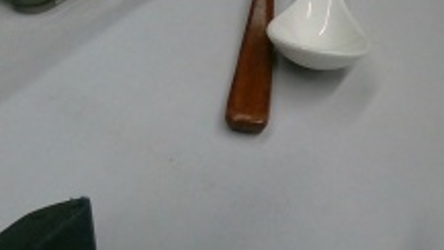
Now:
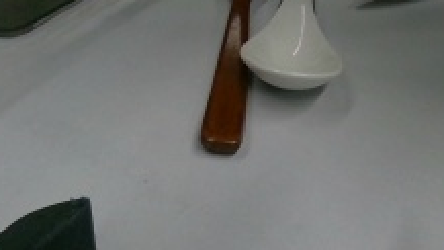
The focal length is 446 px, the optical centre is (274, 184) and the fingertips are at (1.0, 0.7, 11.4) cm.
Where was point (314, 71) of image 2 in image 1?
[342, 50]
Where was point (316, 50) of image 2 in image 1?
[343, 29]
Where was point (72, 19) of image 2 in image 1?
out of view
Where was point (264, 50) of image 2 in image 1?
[291, 28]
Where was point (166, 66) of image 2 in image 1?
[190, 44]
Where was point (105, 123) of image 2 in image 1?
[128, 101]
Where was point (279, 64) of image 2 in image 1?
[305, 42]
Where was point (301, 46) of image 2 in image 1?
[328, 24]
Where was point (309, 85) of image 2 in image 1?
[337, 64]
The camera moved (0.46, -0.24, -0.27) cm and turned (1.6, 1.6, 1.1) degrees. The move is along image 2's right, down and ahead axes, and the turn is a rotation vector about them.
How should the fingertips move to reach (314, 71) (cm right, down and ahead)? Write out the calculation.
Match in image 1: (342, 50)
Lens distortion: small
Corrected for the turn = (342, 50) rotated by (-1.6, -1.6, -1.1) degrees = (326, 63)
Parallax in x = 326 - 314 = 12 px
Pixels from centre = 326 - 274 = 52 px
Depth = (focal length * move right - pixels from centre * move ahead) / parallax = (446 * 0.46 - 52 * (-0.27)) / 12 = (205.16 - (-14.04)) / 12 = 219.2 / 12 = 18.3 cm
Right of the camera = (x - centre x) * depth / focal length = (314 - 274) * 18.3 / 446 = 1.6 cm
Down from the camera = (y - centre y) * depth / focal length = (71 - 184) * 18.3 / 446 = -4.6 cm
From the fingertips = (right, down, depth) - fingertips = (1.6, -4.6, 18.3) - (1.0, 0.7, 11.4) = (0.6, -5.3, 6.9) cm
Would closing now pinch that exact spot? no
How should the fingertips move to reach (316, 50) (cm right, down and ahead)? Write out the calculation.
Match in image 1: (343, 29)
Lens distortion: small, but the shift is too small to rely on once the turn is undone
Depth by eye ≈ 19.9 cm
Right of the camera = (x - centre x) * depth / focal length = (316 - 274) * 19.9 / 446 = 1.9 cm
Down from the camera = (y - centre y) * depth / focal length = (50 - 184) * 19.9 / 446 = -6.0 cm
From the fingertips = (right, down, depth) - fingertips = (1.9, -6.0, 19.9) - (1.0, 0.7, 11.4) = (0.9, -6.7, 8.5) cm
Would closing now pinch that exact spot? no
